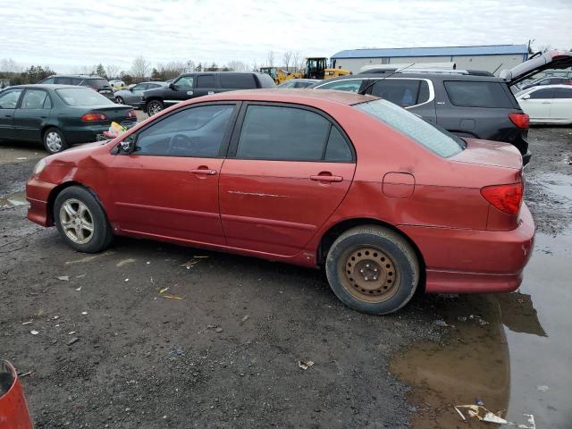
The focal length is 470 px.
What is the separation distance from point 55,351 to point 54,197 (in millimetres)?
2139

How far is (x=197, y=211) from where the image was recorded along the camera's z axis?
3961 mm

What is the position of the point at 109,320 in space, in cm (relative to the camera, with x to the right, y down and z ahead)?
(-130, 78, 345)

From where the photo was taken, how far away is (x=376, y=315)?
353cm

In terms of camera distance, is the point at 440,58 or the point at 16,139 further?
the point at 440,58

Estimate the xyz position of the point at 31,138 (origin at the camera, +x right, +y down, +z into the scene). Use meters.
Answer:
(-5.66, -1.68, 10.39)

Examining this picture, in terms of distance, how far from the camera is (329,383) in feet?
9.04

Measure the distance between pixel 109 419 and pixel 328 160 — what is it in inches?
86.8

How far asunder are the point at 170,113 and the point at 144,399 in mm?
2503

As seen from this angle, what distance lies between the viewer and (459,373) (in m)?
2.89

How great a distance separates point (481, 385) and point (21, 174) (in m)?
8.36

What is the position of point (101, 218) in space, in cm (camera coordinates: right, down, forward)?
(-177, 4, 447)

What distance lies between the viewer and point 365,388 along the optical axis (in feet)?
8.91

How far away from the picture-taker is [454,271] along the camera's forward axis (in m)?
3.23

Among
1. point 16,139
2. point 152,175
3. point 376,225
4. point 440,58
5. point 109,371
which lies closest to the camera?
point 109,371

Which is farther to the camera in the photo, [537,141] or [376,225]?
[537,141]

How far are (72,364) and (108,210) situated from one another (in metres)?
1.81

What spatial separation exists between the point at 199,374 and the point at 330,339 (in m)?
0.92

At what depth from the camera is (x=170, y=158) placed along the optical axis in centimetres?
407

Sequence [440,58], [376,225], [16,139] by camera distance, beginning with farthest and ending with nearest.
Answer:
[440,58] → [16,139] → [376,225]

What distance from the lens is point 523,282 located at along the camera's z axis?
4.18 metres

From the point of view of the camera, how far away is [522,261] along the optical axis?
312 cm

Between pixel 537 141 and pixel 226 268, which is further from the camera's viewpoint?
pixel 537 141
